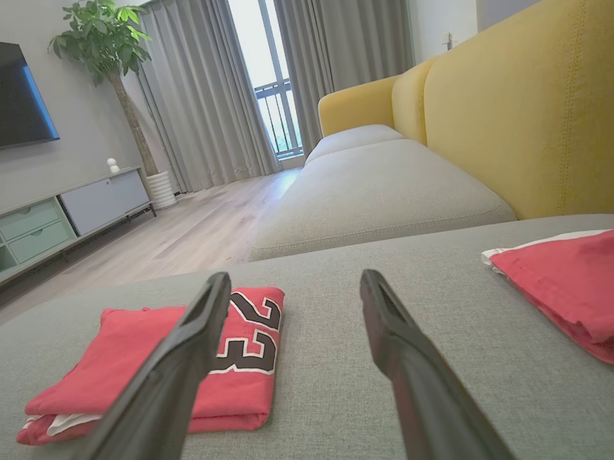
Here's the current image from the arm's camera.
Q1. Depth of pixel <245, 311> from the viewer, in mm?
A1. It's about 285mm away.

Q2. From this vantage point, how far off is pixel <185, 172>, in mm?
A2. The camera is 4008mm from pixel <185, 172>.

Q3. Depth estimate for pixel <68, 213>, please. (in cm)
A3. Around 212.4cm.

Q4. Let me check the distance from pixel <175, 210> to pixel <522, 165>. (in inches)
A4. The distance is about 119.5in.

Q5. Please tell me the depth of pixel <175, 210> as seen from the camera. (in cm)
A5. It's 313.6cm away.

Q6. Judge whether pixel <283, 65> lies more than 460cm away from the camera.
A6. No.

